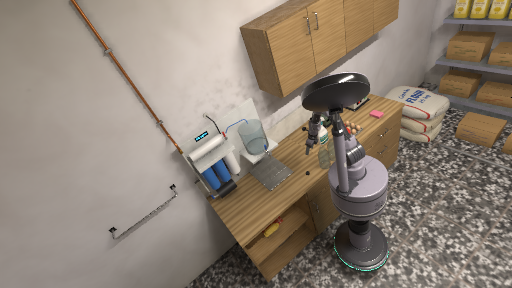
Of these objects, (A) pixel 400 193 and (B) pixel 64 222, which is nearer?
(B) pixel 64 222

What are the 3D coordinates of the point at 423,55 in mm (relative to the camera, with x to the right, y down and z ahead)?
(2315, -1223, 3331)

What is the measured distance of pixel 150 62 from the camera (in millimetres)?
1443

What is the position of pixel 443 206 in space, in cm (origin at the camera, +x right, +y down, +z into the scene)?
(177.5, 59.2, 228.2)

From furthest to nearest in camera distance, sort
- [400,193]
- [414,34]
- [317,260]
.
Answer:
[414,34] > [400,193] > [317,260]

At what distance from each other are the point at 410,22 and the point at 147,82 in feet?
9.87

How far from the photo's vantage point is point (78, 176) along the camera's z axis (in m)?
1.47

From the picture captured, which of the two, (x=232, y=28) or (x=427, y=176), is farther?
(x=427, y=176)

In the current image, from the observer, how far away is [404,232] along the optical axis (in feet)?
7.28

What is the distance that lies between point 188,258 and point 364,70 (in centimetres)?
270.4

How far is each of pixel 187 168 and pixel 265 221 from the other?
0.73 metres

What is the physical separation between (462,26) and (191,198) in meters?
3.64

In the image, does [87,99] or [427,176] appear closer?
[87,99]

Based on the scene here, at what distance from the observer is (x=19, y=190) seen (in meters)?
1.33

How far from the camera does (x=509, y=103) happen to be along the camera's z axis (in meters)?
2.67

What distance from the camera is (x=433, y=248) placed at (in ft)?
6.76

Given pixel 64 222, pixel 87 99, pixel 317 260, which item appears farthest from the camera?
pixel 317 260

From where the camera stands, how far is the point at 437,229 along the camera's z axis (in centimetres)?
215.7

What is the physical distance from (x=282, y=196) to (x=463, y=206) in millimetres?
1761

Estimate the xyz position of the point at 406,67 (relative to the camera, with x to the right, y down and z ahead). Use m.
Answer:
(1.998, -1.016, 3.200)

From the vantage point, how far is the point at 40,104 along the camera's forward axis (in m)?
1.24

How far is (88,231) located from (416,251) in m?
2.59

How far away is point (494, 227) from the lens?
203.9 centimetres
